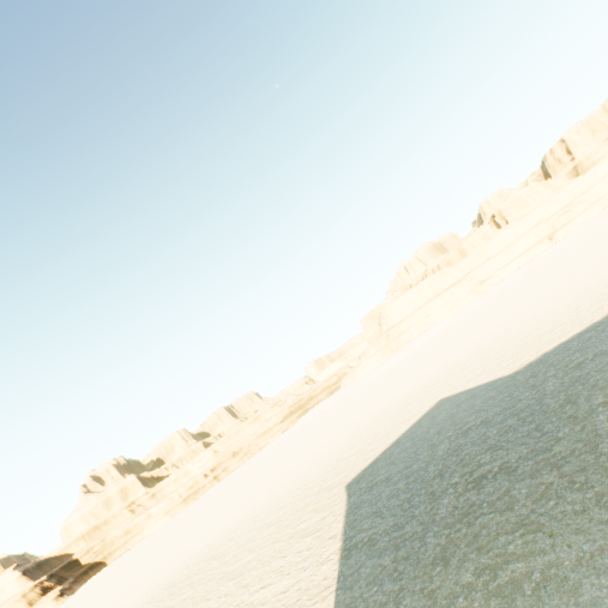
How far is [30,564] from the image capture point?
68221mm

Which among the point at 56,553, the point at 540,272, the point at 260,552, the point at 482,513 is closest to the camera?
the point at 482,513

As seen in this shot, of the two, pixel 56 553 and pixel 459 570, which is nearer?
pixel 459 570

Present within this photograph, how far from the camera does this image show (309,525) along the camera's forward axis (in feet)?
43.8

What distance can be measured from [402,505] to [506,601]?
205 inches

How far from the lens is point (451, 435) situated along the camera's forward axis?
12.5 metres

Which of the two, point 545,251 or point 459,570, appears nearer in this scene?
point 459,570

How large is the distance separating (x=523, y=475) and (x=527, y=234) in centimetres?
8503

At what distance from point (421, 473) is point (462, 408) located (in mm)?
4497

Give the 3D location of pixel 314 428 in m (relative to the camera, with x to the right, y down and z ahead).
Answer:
(1.44, 16.79, 49.48)

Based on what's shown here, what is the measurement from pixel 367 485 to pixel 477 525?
7.01 m

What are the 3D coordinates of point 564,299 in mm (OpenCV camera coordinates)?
(14466, -118, 21445)

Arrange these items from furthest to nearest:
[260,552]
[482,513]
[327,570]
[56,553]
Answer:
[56,553], [260,552], [327,570], [482,513]

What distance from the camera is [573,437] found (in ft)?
25.2

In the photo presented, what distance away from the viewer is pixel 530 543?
5627 millimetres

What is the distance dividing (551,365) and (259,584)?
38.7 feet

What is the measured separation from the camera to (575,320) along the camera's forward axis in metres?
15.9

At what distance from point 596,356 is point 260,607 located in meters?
11.6

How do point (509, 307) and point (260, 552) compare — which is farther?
point (509, 307)

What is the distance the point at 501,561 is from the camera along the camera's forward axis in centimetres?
565

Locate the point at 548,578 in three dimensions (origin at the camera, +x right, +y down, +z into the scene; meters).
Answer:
(3.27, 3.69, 4.83)

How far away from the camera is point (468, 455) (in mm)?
10203

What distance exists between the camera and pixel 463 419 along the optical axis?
43.8ft
